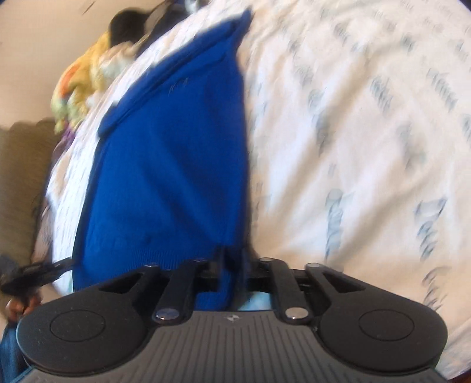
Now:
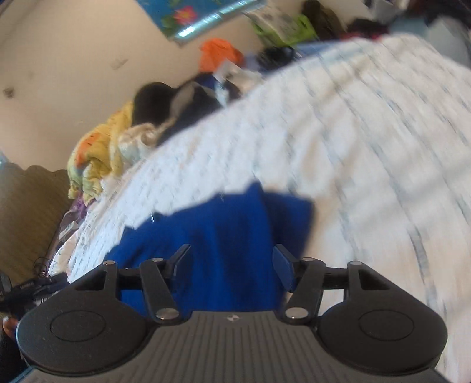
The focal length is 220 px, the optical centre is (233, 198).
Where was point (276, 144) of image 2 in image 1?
[238, 13]
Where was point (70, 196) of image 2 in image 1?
[57, 130]
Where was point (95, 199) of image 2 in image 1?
[83, 120]
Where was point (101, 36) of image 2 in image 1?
out of view
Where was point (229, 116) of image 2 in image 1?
[200, 13]
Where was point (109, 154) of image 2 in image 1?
[91, 77]
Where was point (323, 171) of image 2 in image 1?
[272, 15]
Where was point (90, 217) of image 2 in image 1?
[80, 132]
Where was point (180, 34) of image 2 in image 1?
out of view
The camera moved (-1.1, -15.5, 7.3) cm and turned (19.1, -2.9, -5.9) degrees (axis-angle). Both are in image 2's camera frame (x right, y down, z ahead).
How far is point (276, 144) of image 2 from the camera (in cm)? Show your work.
In image 1: (238, 13)
Lens distortion: too large to triangulate
Estimated depth ~ 36.5 cm
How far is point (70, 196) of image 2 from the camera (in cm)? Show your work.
In image 1: (57, 130)
Lens distortion: too large to triangulate
Estimated depth ~ 101.0 cm
